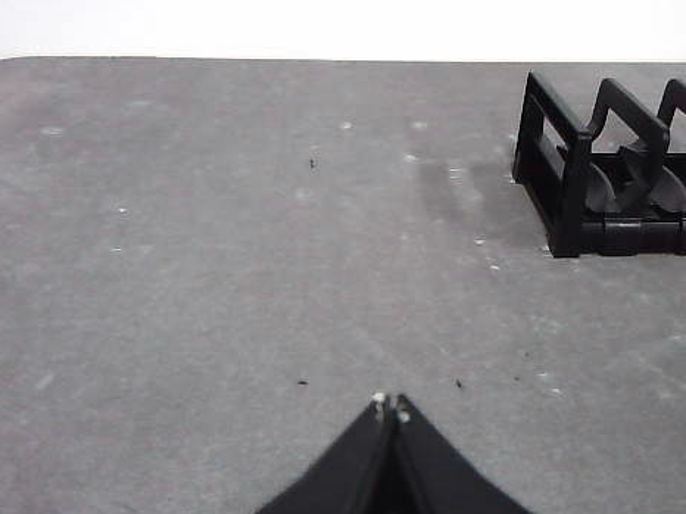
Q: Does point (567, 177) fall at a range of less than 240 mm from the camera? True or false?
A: False
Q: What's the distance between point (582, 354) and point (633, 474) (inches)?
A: It comes to 3 in.
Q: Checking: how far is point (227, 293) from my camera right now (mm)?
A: Somewhere near 373 mm.
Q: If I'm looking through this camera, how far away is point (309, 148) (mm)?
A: About 547 mm.
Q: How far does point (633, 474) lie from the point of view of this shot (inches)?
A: Point (633, 474) sits about 10 in away.
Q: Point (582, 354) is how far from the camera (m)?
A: Point (582, 354) sits about 0.33 m away.
